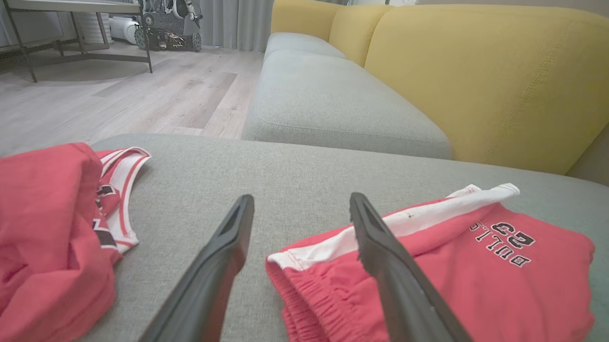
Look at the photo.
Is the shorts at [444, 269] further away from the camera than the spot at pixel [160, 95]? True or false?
false
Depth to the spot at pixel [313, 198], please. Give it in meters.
0.283 meters
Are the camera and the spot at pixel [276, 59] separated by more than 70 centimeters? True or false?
true
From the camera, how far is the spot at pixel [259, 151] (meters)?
0.384 meters
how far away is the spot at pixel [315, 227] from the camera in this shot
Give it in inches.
9.6 inches
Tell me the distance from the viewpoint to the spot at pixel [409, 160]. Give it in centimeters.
42.0 centimeters
